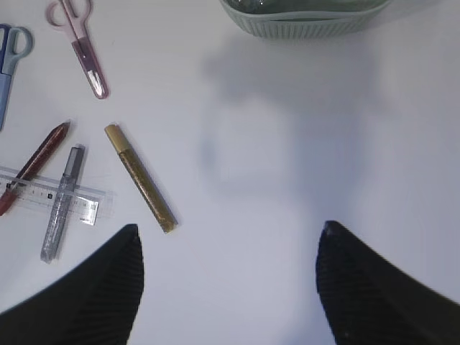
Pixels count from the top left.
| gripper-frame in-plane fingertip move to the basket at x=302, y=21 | 6.3 cm right and 5.6 cm up |
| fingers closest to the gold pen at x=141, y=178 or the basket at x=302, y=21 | the basket |
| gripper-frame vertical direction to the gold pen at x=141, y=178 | down |
